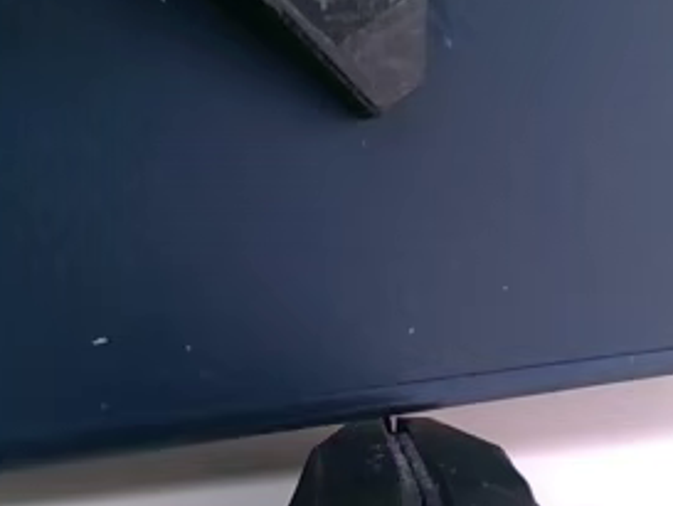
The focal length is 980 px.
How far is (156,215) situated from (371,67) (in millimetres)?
23

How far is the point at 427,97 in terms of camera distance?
9.8 centimetres

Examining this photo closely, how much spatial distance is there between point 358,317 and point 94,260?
2.7cm

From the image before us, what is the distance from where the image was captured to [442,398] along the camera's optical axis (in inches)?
4.00

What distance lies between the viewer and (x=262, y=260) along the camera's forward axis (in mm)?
91

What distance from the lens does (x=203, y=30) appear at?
8.7cm

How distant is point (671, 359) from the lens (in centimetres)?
12.0

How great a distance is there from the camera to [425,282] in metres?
0.10

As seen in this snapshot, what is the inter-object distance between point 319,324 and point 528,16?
0.04m

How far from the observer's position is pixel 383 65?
9.1 cm

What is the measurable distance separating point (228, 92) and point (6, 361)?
3.0cm

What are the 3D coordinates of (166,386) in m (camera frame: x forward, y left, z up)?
(0.087, 0.015, -0.012)

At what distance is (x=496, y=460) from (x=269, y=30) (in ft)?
0.14

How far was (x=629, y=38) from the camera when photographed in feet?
0.37

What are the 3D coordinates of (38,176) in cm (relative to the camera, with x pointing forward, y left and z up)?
(8.2, 2.5, 0.6)

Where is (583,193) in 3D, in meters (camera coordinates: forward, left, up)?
(0.110, -0.027, 0.006)

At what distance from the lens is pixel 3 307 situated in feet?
0.26

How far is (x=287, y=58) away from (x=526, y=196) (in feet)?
0.10
